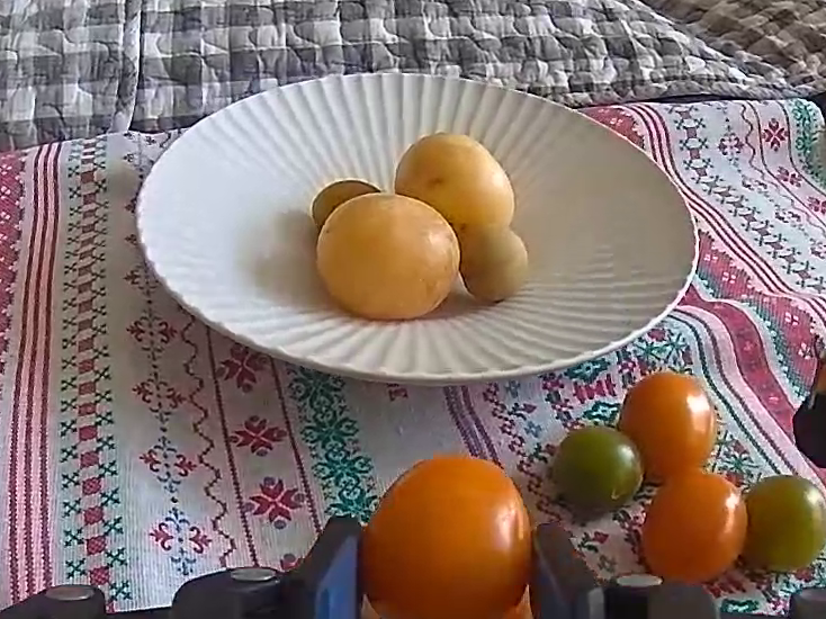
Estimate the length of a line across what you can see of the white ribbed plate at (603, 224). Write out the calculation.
Physical span: about 20.5 cm
Opposite edges: (139, 216), (694, 241)
Apparent span = sqrt((694 - 139)^2 + (241 - 216)^2) = 556 px
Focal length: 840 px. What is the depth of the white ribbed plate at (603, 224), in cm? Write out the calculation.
Depth = focal length * physical span / apparent span = 840 * 20.5 / 556 = 31.0 cm
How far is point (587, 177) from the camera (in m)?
0.354
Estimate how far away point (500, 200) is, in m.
0.314
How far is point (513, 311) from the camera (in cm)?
30.5
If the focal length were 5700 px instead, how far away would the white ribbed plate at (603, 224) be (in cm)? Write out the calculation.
Depth = focal length * physical span / apparent span = 5700 * 20.5 / 556 = 210.2 cm
